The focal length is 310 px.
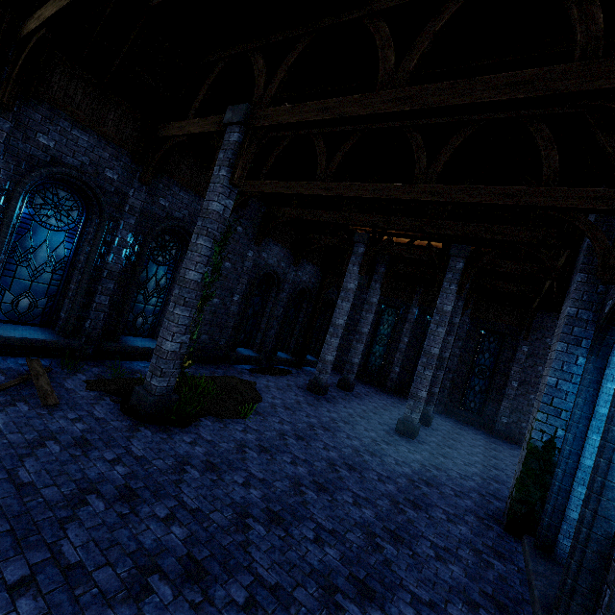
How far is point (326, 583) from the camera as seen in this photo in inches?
150

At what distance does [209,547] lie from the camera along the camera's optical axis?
12.5 ft

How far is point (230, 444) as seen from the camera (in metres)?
6.52

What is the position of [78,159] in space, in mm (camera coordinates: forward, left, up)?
(7594, 5660, 3643)

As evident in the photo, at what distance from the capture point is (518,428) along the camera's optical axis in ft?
51.8

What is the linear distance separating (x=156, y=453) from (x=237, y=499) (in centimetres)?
171

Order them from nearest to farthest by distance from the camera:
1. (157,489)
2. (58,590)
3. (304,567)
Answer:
(58,590), (304,567), (157,489)

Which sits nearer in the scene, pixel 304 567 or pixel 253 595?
pixel 253 595

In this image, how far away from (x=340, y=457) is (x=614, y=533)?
5.08 meters

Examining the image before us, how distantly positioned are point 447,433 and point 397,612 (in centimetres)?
1112

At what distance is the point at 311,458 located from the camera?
7035 mm

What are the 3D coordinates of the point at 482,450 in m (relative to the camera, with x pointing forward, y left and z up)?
(12.55, -7.16, -5.83)

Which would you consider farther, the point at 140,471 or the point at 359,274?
the point at 359,274

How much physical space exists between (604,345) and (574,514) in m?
2.65

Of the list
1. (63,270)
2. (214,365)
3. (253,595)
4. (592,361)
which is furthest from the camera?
(214,365)

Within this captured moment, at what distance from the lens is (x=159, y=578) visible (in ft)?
10.5

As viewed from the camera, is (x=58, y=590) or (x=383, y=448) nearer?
(x=58, y=590)

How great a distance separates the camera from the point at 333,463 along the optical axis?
7.14 meters

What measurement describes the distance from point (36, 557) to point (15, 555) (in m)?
0.18

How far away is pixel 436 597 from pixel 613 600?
2390 millimetres

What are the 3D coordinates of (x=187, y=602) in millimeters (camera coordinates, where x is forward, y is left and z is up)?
(3076, 1197, -2946)

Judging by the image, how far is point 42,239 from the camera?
771 cm

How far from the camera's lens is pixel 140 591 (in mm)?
3037
